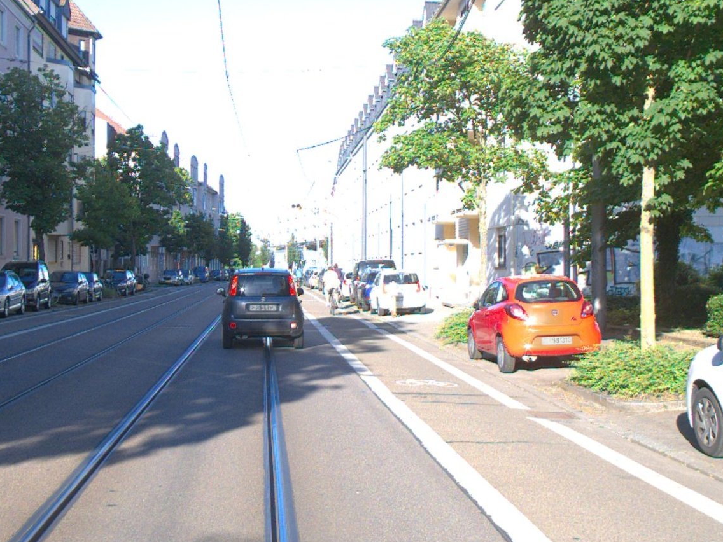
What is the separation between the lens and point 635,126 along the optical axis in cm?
1355

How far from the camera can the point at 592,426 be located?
10961 mm

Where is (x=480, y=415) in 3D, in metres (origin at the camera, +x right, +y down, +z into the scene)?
(1.29, 1.50, 11.30)

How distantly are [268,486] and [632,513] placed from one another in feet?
7.98

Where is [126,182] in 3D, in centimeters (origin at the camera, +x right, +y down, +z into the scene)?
(-1659, -595, 7157)

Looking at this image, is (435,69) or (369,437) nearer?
(369,437)

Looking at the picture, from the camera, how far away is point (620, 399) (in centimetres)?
1237

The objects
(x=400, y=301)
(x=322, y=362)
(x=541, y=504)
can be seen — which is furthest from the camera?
(x=400, y=301)

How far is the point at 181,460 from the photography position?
26.7 feet

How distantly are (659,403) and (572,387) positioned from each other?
216 cm

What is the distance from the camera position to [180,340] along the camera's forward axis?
69.1 feet

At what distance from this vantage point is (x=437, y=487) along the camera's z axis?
7264 millimetres

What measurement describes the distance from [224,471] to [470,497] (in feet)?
6.07

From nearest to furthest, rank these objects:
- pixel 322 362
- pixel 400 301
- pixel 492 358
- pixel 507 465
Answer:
pixel 507 465 < pixel 322 362 < pixel 492 358 < pixel 400 301

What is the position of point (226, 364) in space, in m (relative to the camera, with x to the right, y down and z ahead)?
(-2.13, 1.40, 16.04)

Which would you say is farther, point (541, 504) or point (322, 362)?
point (322, 362)

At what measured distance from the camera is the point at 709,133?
50.8 feet

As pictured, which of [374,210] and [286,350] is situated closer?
[286,350]

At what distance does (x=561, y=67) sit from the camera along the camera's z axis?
1313cm

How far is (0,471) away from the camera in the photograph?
741 cm

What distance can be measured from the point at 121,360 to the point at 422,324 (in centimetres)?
1311

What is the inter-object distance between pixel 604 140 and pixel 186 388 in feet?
20.6

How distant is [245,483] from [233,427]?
2390mm
